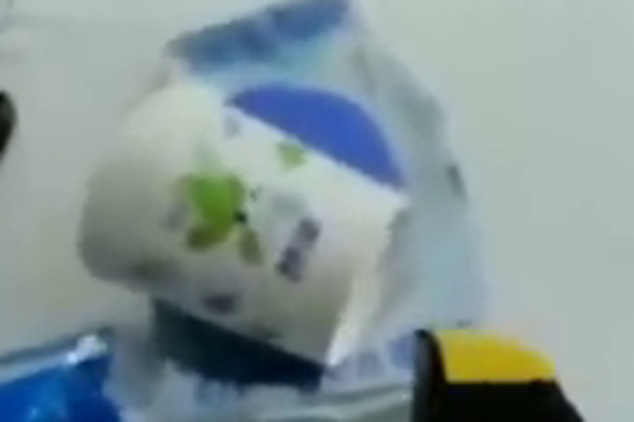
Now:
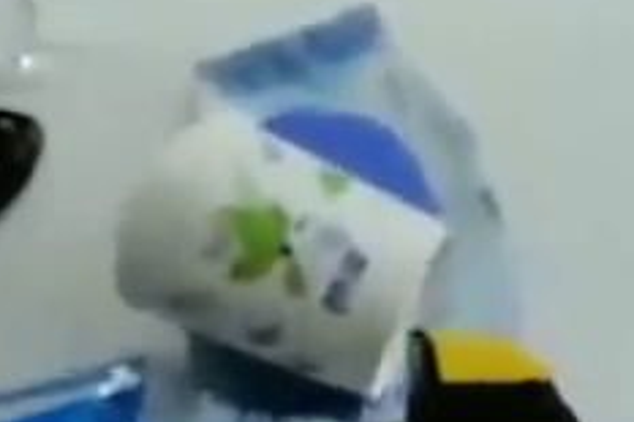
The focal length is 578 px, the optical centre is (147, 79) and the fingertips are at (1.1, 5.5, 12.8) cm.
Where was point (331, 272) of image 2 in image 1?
[285, 240]
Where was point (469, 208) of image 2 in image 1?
[434, 183]
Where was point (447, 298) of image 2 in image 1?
[409, 270]
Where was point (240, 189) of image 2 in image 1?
[201, 160]
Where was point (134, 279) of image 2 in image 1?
[99, 249]
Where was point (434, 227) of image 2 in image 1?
[394, 199]
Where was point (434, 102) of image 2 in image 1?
[402, 80]
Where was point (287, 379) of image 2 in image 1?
[248, 348]
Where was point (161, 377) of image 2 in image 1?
[127, 345]
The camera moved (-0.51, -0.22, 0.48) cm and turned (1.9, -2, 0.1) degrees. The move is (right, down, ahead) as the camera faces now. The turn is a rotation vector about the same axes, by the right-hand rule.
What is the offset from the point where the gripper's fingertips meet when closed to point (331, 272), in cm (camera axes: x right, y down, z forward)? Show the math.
Match in image 1: (285, 240)
Lens distortion: too large to triangulate
Depth ≈ 13.0 cm
Right of the camera ≈ 4.5 cm
Down from the camera ≈ 4.7 cm
From the fingertips = (right, down, depth) − fingertips = (4.5, 4.7, 13.0) − (1.1, 5.5, 12.8) = (3.4, -0.8, 0.2) cm
If I closed now, would that point be between the fingertips? maybe
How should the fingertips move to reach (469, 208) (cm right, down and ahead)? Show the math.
Match in image 1: (434, 183)
Lens distortion: too large to triangulate
Depth ≈ 18.4 cm
Right of the camera ≈ 11.7 cm
Down from the camera ≈ 4.7 cm
From the fingertips = (right, down, depth) − fingertips = (11.7, 4.7, 18.4) − (1.1, 5.5, 12.8) = (10.6, -0.8, 5.6) cm
If I closed now, would that point be between the fingertips? no
